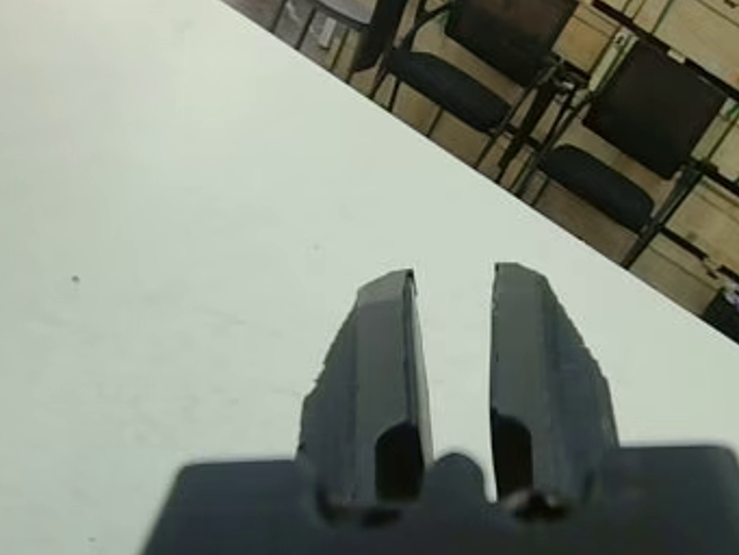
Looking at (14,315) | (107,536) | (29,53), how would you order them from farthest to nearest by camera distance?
(29,53) → (14,315) → (107,536)

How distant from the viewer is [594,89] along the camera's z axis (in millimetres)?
2697

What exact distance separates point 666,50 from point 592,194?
908 mm

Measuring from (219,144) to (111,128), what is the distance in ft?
0.207

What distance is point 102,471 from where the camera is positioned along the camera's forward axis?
0.211 m

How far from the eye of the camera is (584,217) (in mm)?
2672

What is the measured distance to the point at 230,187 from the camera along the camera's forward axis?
38.8 cm

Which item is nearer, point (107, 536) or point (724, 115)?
point (107, 536)

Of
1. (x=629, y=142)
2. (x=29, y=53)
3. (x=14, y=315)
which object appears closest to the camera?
(x=14, y=315)

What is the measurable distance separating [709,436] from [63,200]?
1.270ft

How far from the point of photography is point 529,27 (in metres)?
2.703

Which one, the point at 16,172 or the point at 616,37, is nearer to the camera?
the point at 16,172

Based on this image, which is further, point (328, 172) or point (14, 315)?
point (328, 172)

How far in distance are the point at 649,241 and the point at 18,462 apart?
274.4 centimetres

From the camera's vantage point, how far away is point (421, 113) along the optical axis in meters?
2.814

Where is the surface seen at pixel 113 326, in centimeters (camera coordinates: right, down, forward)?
(-9.6, 1.9, 26.3)

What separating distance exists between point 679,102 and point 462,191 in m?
2.348

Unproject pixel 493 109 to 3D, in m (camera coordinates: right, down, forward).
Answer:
(0.469, -0.638, 2.433)

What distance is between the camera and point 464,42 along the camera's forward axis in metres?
2.790

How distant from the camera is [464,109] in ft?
7.882

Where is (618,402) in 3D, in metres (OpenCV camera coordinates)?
(0.152, 0.076, 0.374)

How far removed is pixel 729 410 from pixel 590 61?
9.130ft

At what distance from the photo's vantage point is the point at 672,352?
0.471 metres
